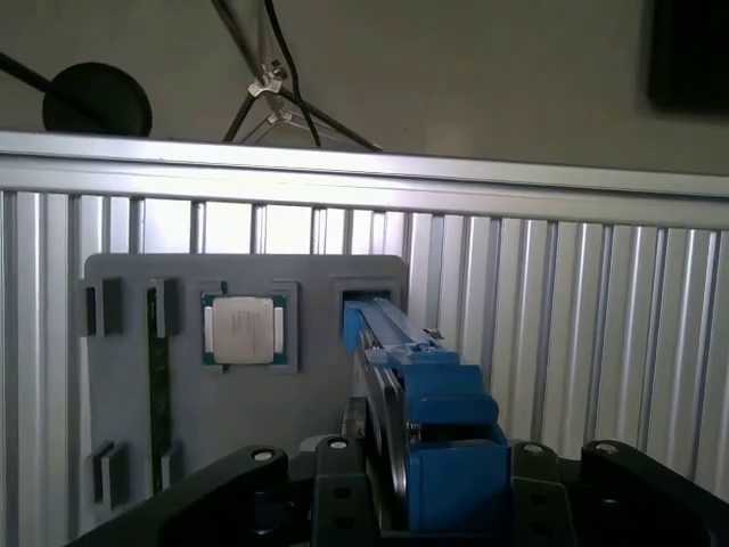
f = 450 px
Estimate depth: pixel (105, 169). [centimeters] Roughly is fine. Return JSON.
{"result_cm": 29}
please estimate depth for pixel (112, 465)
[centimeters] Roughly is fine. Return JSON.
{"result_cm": 28}
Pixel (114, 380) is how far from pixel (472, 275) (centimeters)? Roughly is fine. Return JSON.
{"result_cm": 25}
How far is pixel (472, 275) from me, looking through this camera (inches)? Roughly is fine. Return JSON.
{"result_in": 12}
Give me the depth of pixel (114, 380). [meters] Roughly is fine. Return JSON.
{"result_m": 0.29}
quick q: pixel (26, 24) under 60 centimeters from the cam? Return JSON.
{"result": false}
